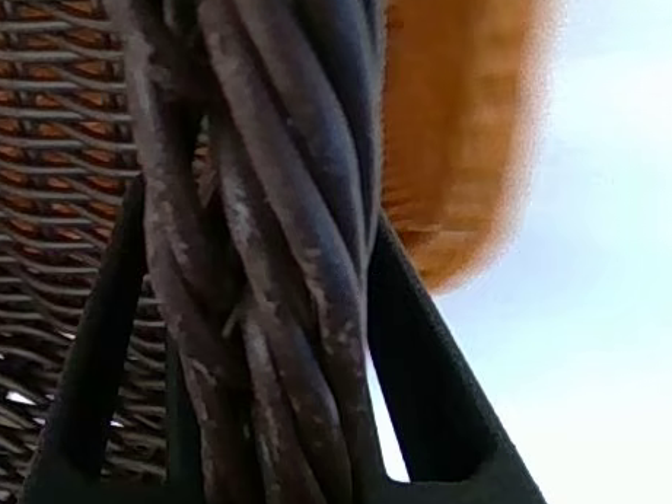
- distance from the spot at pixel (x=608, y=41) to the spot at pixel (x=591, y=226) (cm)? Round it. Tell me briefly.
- Close to 7 centimeters.
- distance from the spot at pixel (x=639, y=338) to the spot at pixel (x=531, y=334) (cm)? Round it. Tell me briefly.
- Close to 4 centimeters.
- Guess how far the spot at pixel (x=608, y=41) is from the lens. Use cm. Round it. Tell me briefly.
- Close to 37 centimeters.
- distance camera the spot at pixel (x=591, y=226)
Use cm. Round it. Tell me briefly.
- It's 38 centimeters away.
